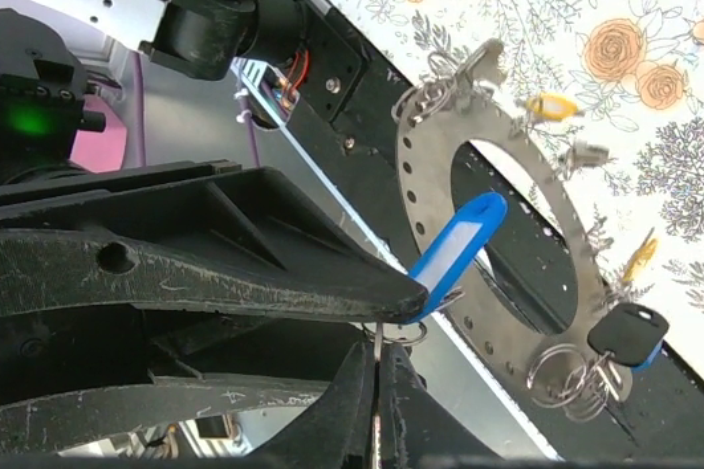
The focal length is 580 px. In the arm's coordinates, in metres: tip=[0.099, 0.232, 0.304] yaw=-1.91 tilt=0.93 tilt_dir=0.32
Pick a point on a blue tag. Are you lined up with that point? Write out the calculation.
Blue tag: pixel (467, 233)
Going straight down, the gripper lands at: (673, 238)
Gap right in the picture ≈ 0.009 m, ignoring height (the point only appears left of the landing spot because of the viewpoint)
Gap up in the picture ≈ 0.028 m
Picture right, in the arm's axes = (cos(yaw), sin(yaw)) = (cos(-1.91), sin(-1.91)) = (-0.333, -0.943)
Picture up, in the arm's axes = (-sin(yaw), cos(yaw)) = (0.943, -0.333)
Move = gap right × picture right + gap up × picture up = 0.009 × (-0.333, -0.943) + 0.028 × (0.943, -0.333) = (0.023, -0.018) m
Goal = tip + move = (0.099, 0.232) + (0.023, -0.018) = (0.122, 0.214) m
Distance to move = √(0.023² + (-0.018)²) = 0.029 m
Lined up (within 0.02 m)? 0.029 ≥ 0.02, so no
